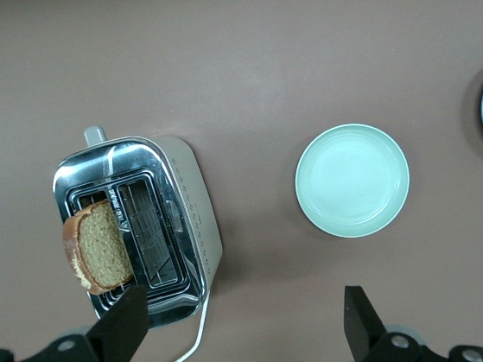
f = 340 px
How far is the toaster at pixel [150, 181] from the end effector fingertips?
287 millimetres, roughly.

Based on this wrist cam shot, is the bread slice at pixel [93, 244] left of where the TCP is now?
Yes.

How far forward must the end effector still travel before its fingertips come level with the bread slice at pixel [93, 244]?
It's 227 millimetres.

